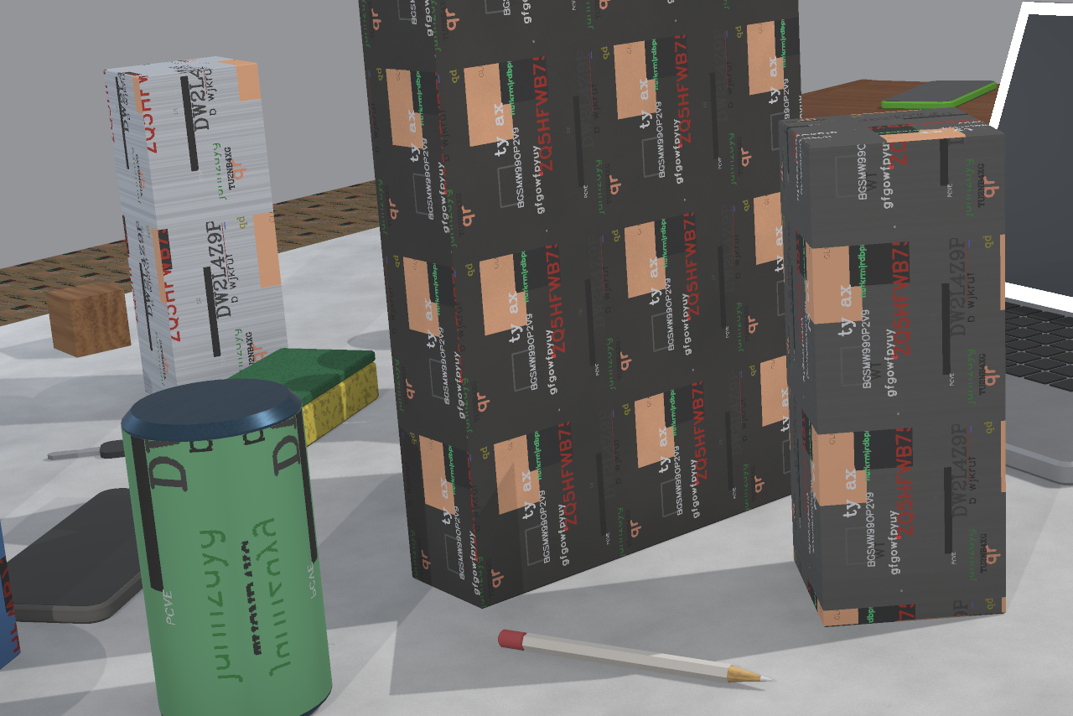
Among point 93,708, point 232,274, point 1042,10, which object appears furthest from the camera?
point 1042,10

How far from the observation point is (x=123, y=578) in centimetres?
82.3

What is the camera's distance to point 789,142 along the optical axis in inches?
28.87

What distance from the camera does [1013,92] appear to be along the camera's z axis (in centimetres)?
121.1

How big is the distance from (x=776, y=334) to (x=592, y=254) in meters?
0.124

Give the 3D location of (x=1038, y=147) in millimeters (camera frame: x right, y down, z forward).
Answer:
(323, -135, 1184)

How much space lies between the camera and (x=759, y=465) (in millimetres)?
872

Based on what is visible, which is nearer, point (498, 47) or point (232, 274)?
point (498, 47)

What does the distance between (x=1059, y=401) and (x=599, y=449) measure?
0.963ft

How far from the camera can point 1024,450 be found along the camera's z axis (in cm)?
89.5

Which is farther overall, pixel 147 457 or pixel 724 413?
pixel 724 413

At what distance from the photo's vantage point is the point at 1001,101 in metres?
1.219

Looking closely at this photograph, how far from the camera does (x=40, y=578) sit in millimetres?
830

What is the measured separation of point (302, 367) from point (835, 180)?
458mm

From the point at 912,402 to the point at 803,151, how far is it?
0.349 ft

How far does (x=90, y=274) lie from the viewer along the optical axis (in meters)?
5.772

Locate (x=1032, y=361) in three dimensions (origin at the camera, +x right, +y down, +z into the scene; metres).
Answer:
(0.279, 0.002, 1.036)
